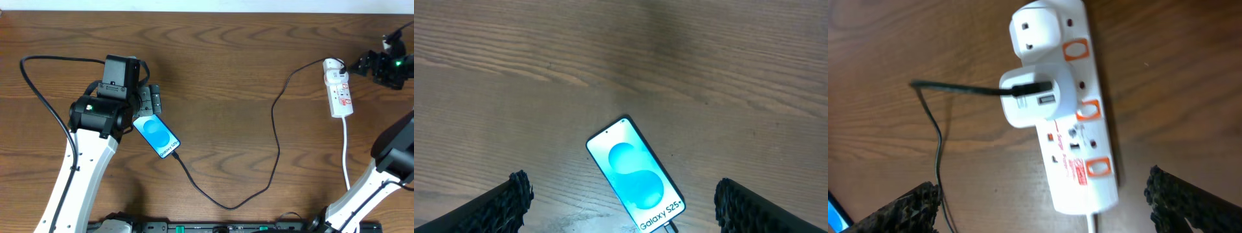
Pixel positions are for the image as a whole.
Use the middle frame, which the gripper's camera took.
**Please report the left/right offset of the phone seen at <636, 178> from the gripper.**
20 millimeters to the right.

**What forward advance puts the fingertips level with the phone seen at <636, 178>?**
158 millimeters.

